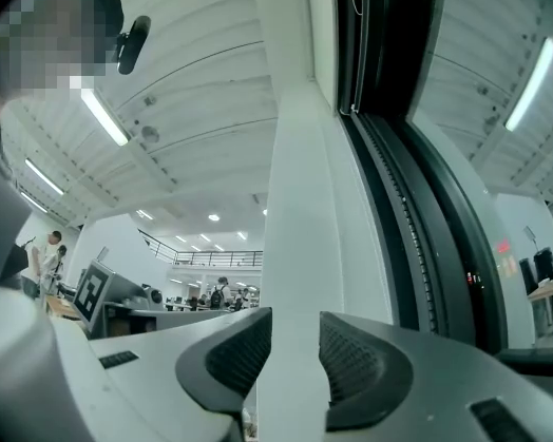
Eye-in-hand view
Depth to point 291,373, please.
0.202 m.
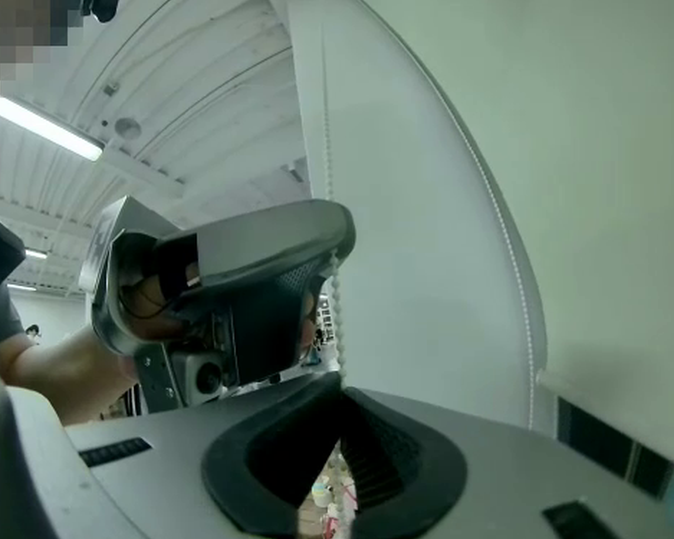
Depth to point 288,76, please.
1.209 m.
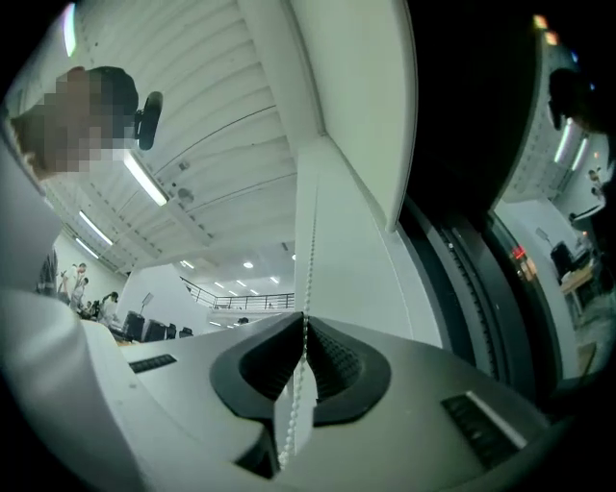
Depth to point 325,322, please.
0.090 m.
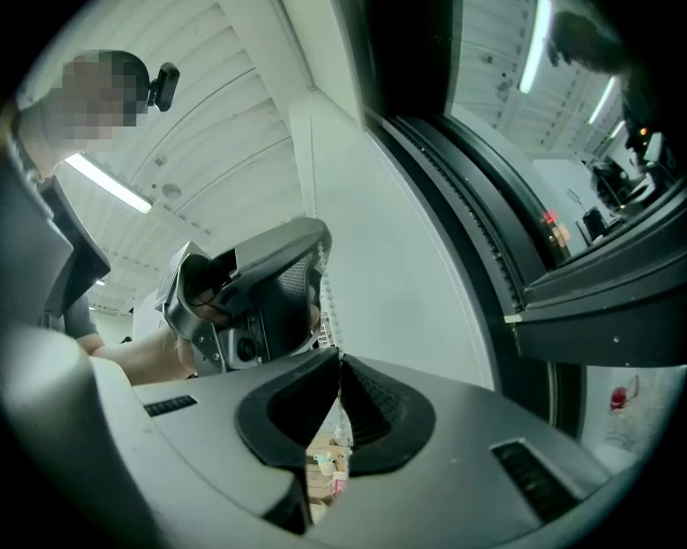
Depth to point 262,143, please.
1.168 m.
